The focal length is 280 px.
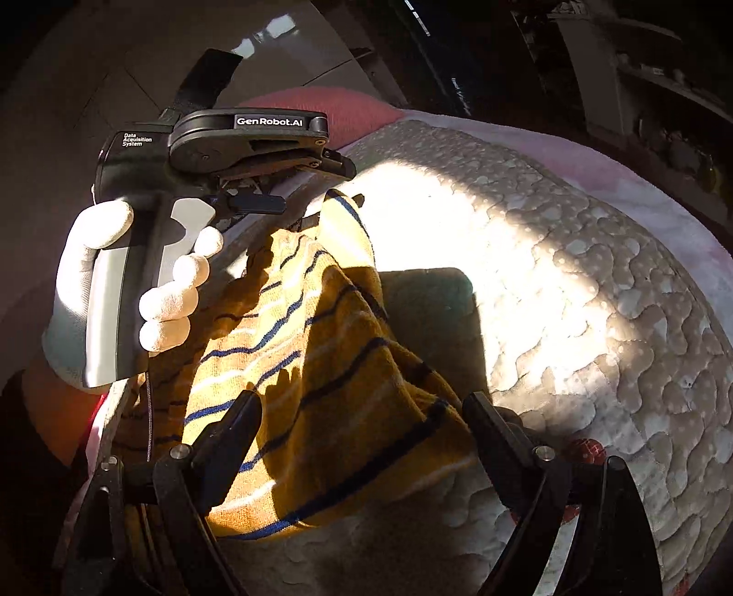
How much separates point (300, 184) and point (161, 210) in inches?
15.74

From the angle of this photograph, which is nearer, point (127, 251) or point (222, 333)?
point (127, 251)

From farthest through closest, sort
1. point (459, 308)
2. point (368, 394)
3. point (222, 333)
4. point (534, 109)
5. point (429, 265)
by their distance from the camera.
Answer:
1. point (534, 109)
2. point (222, 333)
3. point (429, 265)
4. point (459, 308)
5. point (368, 394)

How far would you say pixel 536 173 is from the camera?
0.164 m

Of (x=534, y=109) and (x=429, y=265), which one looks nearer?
(x=429, y=265)

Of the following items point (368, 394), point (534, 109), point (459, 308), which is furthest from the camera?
point (534, 109)

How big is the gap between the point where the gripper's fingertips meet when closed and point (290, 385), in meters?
0.039

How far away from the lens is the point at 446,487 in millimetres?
100

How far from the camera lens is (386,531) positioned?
99mm

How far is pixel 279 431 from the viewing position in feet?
0.420

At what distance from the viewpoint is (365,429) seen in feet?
0.312

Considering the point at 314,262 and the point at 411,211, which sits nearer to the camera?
the point at 314,262

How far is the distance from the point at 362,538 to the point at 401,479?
51 mm

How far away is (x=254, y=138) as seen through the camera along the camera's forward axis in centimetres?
11.6

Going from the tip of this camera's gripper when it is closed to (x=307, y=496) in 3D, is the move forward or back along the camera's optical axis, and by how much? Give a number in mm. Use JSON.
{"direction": "back", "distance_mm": 35}

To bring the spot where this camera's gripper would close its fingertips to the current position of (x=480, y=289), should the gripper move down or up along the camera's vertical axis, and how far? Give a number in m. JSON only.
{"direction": "up", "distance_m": 0.051}

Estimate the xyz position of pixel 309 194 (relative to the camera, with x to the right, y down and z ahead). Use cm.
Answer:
(-7.7, -18.2, 39.2)

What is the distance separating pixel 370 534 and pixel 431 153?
0.325 metres

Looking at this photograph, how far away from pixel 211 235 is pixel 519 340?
0.561 ft

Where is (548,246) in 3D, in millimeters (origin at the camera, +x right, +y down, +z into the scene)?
(106, -39, 130)

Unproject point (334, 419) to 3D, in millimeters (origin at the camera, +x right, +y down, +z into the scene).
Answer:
(-11, 41, 105)

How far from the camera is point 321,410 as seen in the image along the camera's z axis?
0.111 meters

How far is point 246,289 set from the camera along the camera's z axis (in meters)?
0.231

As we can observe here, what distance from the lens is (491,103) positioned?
161.7cm

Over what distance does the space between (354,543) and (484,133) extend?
367 millimetres

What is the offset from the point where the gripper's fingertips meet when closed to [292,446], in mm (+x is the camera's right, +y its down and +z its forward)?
(-31, 21, -18)

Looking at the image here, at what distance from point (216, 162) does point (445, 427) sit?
169mm
